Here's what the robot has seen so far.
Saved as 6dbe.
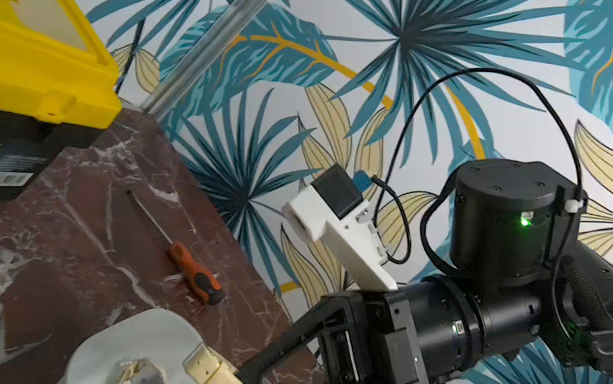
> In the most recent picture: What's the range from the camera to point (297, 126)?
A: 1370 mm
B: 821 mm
B: 821 mm
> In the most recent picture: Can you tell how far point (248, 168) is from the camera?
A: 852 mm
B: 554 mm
A: 852 mm
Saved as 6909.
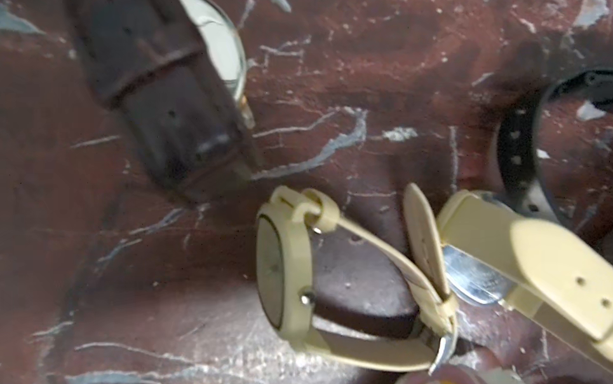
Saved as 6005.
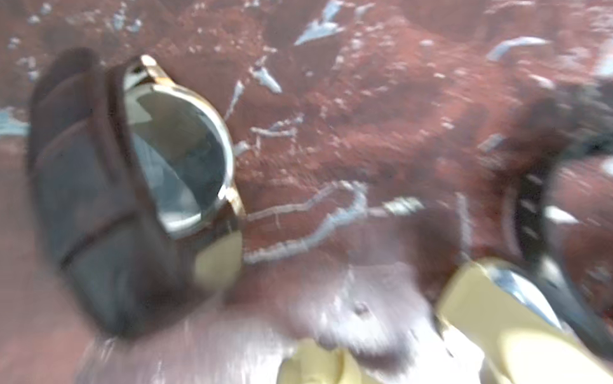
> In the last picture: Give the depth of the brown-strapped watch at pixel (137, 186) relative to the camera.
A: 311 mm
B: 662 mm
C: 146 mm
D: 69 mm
D: 69 mm
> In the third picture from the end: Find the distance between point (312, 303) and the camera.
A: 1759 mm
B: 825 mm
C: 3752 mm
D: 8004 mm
B: 825 mm
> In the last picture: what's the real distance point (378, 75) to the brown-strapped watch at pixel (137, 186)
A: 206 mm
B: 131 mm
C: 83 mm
C: 83 mm
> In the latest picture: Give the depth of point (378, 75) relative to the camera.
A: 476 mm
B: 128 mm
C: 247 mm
B: 128 mm
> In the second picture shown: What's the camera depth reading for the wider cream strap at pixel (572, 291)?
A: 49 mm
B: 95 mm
B: 95 mm
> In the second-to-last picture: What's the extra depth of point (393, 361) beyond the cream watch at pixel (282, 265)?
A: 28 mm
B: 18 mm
A: 28 mm
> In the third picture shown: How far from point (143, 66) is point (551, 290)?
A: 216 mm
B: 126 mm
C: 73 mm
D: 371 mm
B: 126 mm
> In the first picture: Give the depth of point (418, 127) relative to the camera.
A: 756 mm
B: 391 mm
A: 756 mm
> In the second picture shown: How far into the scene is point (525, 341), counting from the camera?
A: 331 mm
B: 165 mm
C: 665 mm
B: 165 mm
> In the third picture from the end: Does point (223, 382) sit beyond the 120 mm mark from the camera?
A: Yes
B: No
A: Yes
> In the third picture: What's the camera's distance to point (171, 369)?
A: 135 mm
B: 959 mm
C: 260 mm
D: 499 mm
A: 135 mm
